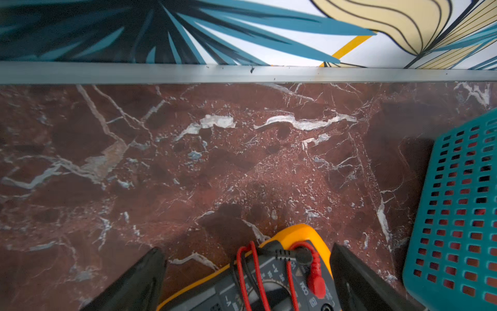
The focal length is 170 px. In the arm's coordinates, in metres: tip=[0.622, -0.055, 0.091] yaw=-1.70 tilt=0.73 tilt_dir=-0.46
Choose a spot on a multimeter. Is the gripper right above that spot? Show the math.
Multimeter: pixel (213, 294)
Going straight down, the gripper lands at: (228, 230)
Offset right in the image ~ -0.015 m
Offset up in the image ~ -0.031 m
Image right, in the arm's axes = (cos(yaw), sin(yaw)) = (cos(-1.70), sin(-1.70)) = (-0.129, -0.992)
Image up, in the arm's axes = (-sin(yaw), cos(yaw)) = (0.992, -0.129)
Move = offset right * image right + offset up * image up = -0.015 * (-0.129, -0.992) + (-0.031) * (0.992, -0.129) = (-0.029, 0.019) m
Target = tip + move = (0.622, -0.055) + (-0.029, 0.019) = (0.593, -0.036) m
Distance to move = sqrt((-0.029)**2 + 0.019**2) = 0.035 m
Lined up (within 0.02 m)? 0.035 >= 0.02, so no
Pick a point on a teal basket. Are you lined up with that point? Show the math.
Teal basket: pixel (449, 275)
Going straight down, the gripper lands at: (228, 230)
Offset right in the image ~ 0.184 m
Offset up in the image ~ -0.037 m
Image right, in the arm's axes = (cos(yaw), sin(yaw)) = (cos(-1.70), sin(-1.70)) = (-0.129, -0.992)
Image up, in the arm's axes = (-sin(yaw), cos(yaw)) = (0.992, -0.129)
Move = offset right * image right + offset up * image up = 0.184 * (-0.129, -0.992) + (-0.037) * (0.992, -0.129) = (-0.060, -0.178) m
Target = tip + move = (0.622, -0.055) + (-0.060, -0.178) = (0.562, -0.233) m
Distance to move = sqrt((-0.060)**2 + (-0.178)**2) = 0.188 m
Lined up (within 0.02 m)? 0.188 >= 0.02, so no
